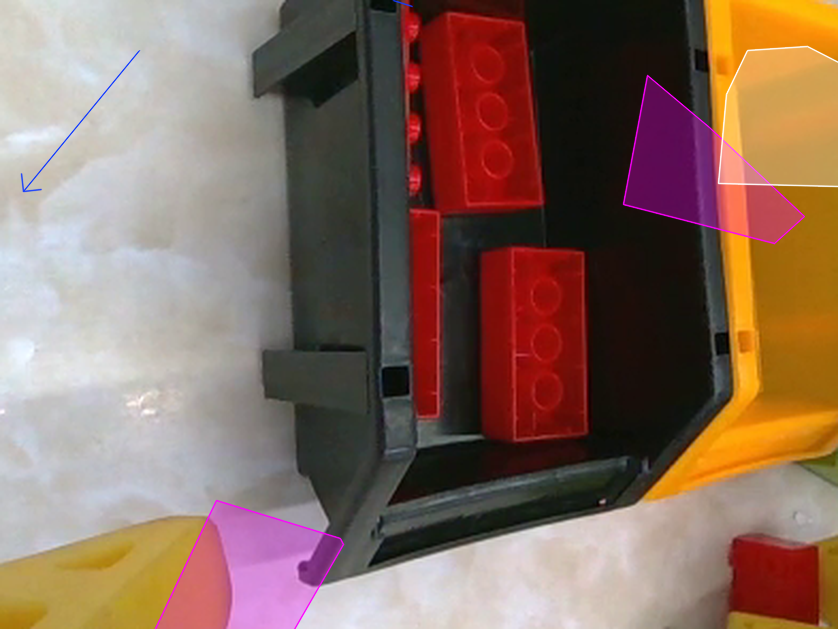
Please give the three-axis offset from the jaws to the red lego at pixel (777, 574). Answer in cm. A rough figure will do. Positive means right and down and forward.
(10, 20, 19)
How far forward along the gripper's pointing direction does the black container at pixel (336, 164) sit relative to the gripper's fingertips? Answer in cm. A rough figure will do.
14
